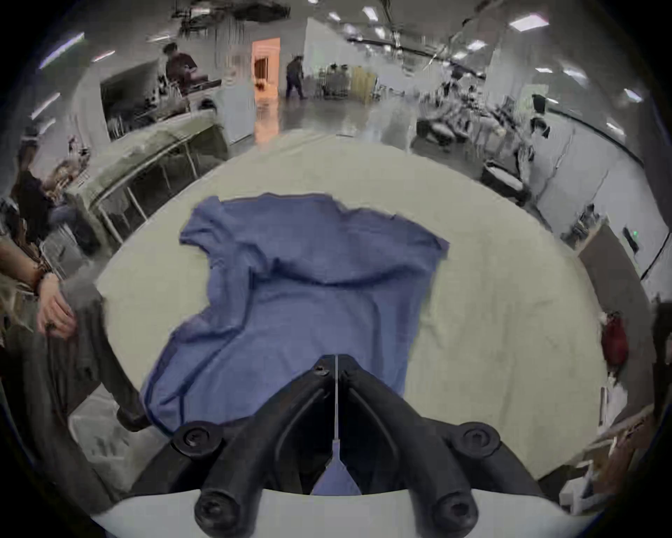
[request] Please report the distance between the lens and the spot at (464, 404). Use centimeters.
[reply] 21.2 centimeters
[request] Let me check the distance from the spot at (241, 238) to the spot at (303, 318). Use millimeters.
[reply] 193 millimeters
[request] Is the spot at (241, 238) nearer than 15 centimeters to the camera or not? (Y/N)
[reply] N
